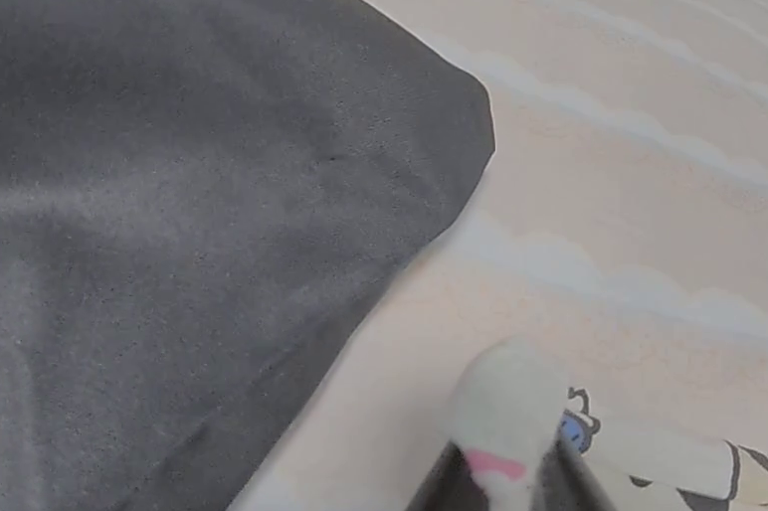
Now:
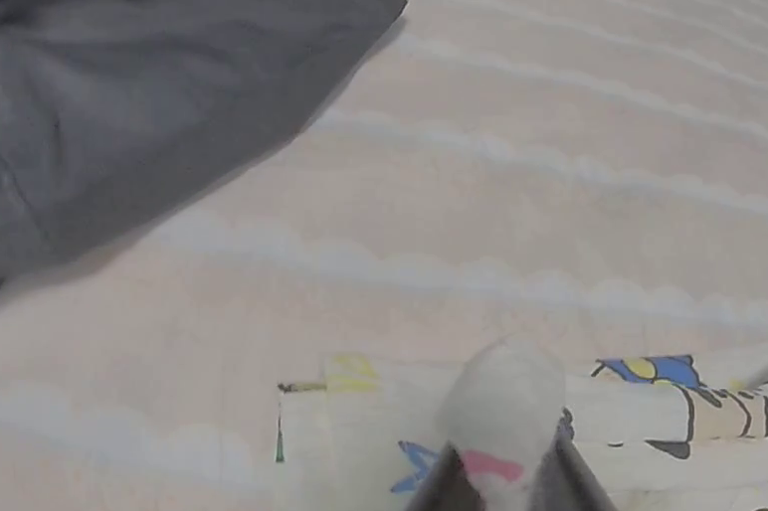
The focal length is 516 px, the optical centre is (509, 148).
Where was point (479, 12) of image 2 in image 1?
[624, 152]
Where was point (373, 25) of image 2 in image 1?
[408, 233]
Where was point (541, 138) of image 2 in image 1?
out of view
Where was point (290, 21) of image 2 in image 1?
[176, 249]
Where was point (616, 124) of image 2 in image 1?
out of view
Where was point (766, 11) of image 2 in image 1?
out of view
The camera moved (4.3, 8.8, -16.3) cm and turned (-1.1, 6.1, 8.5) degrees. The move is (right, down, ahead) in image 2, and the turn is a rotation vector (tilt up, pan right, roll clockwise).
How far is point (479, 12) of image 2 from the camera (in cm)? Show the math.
In image 1: (624, 152)
Lens distortion: small
With the camera's turn undone = (624, 152) rotated by (1.1, -6.1, -8.5) degrees = (566, 129)
Shift in y = 129 - 12 = 117 px
Pixels from centre = 129 - 148 = -19 px
Depth = (focal length * move down - pixels from centre * move ahead) / shift = (516 * 8.8 - (-19) * (-16.3)) / 117 = (4540.8 - 309.7) / 117 = 4231.1 / 117 = 36.2 cm
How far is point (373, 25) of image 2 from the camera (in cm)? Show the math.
In image 1: (408, 233)
Lens distortion: small
With the camera's turn undone = (408, 233) rotated by (1.1, -6.1, -8.5) degrees = (364, 243)
Shift in y = 243 - 25 = 218 px
Pixels from centre = 243 - 148 = 95 px
Depth = (focal length * move down - pixels from centre * move ahead) / shift = (516 * 8.8 - 95 * (-16.3)) / 218 = (4540.8 - (-1548.5)) / 218 = 6089.3 / 218 = 27.9 cm
